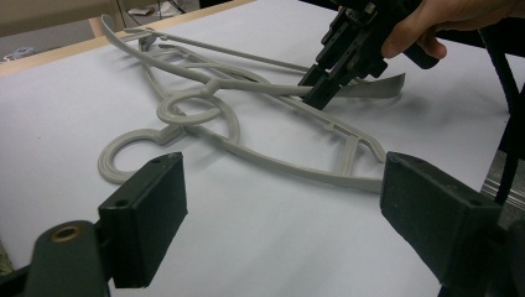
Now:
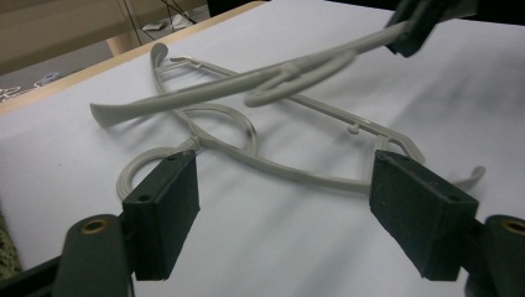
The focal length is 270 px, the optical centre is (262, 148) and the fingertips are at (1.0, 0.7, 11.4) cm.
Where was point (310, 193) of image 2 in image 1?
[292, 184]
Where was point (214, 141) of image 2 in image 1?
[198, 128]
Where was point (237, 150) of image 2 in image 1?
[220, 138]
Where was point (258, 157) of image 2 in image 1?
[241, 146]
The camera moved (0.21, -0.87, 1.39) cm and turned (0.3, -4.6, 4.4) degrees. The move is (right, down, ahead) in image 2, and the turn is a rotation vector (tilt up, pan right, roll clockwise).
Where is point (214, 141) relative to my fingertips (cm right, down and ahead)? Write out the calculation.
Match in image 1: (198, 128)
Lens distortion: small
Corrected for the turn = (198, 128) rotated by (-0.3, 4.6, -4.4) degrees = (219, 134)
Shift in y = 134 − 141 = -7 px, too small to triangulate
Estimated depth ≈ 25.6 cm
Right of the camera = (x − centre x) × depth ÷ focal length = (214 − 262) × 25.6 ÷ 270 = -4.6 cm
Down from the camera = (y − centre y) × depth ÷ focal length = (141 − 148) × 25.6 ÷ 270 = -0.7 cm
Offset = (right, down, depth) − fingertips = (-4.6, -0.7, 25.6) − (1.0, 0.7, 11.4) = (-5.6, -1.4, 14.2) cm
Would closing now pinch that exact spot? no
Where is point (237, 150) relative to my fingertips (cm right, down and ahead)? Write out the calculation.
Match in image 1: (220, 138)
Lens distortion: small
Corrected for the turn = (220, 138) rotated by (-0.3, 4.6, -4.4) degrees = (241, 142)
Shift in y = 142 − 150 = -8 px, too small to triangulate
Estimated depth ≈ 24.7 cm
Right of the camera = (x − centre x) × depth ÷ focal length = (237 − 262) × 24.7 ÷ 270 = -2.3 cm
Down from the camera = (y − centre y) × depth ÷ focal length = (150 − 148) × 24.7 ÷ 270 = 0.2 cm
Offset = (right, down, depth) − fingertips = (-2.3, 0.2, 24.7) − (1.0, 0.7, 11.4) = (-3.3, -0.5, 13.3) cm
Would closing now pinch that exact spot? no
